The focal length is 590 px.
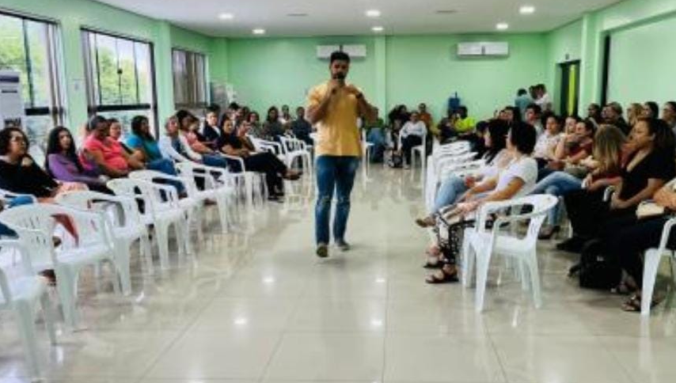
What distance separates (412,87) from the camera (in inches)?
518

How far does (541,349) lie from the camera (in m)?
2.72

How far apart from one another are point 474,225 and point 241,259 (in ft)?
5.68

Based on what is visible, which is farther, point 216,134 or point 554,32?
point 554,32

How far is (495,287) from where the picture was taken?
11.9ft

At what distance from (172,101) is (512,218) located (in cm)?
804

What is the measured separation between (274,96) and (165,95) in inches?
150

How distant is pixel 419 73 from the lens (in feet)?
42.9

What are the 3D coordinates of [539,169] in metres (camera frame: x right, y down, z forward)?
(1.84, -0.20, 5.41)

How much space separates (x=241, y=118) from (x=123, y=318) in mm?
5130

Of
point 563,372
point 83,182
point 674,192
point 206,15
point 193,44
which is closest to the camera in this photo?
point 563,372

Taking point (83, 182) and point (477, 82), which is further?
point (477, 82)

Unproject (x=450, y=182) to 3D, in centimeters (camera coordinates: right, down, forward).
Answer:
(80, -6, 422)

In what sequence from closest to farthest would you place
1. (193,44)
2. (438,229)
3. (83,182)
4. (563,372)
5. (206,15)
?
(563,372)
(438,229)
(83,182)
(206,15)
(193,44)

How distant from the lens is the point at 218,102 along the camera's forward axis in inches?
503

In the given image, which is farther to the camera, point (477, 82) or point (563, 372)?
point (477, 82)

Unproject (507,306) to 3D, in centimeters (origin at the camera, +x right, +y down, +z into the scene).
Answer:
(95, 64, 330)

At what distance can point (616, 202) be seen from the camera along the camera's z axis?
375 cm

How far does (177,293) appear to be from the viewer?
11.8ft

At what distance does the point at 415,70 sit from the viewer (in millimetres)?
13070

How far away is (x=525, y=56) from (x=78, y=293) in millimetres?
11438

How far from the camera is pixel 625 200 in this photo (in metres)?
3.71

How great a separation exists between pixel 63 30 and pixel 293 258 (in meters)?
4.54
